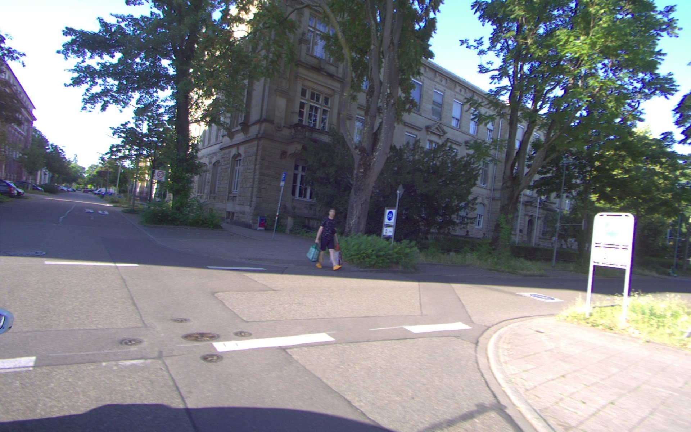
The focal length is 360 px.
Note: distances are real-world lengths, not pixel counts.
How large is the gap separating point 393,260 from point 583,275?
17.2 metres

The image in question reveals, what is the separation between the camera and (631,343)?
6.48 m

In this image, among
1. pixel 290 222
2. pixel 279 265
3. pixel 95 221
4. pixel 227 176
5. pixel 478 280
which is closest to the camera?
pixel 279 265

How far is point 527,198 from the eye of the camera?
1731 inches

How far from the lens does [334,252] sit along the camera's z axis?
1139 centimetres

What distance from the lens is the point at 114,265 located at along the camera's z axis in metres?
7.34

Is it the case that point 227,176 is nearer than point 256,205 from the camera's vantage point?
No

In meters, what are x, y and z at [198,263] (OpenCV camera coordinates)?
(-3.78, 0.93, 9.02)

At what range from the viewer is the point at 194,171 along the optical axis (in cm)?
2036

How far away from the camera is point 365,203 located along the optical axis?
14.5 m

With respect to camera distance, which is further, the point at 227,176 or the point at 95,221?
the point at 227,176

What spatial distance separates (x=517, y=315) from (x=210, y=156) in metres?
33.2

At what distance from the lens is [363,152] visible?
14.6m

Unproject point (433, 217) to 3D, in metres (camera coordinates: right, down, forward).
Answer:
(5.09, -0.48, 21.04)

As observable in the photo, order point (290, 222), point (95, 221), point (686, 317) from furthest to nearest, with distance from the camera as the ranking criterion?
1. point (290, 222)
2. point (95, 221)
3. point (686, 317)

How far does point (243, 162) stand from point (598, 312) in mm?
22681

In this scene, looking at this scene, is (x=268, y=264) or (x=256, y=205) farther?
(x=256, y=205)

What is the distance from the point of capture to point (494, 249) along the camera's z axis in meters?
20.2

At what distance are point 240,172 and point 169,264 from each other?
64.5 feet

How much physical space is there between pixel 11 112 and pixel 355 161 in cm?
2262

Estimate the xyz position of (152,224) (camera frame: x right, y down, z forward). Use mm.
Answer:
(-10146, -47, 18550)

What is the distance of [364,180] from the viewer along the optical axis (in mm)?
14291

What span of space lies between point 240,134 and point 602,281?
25626mm
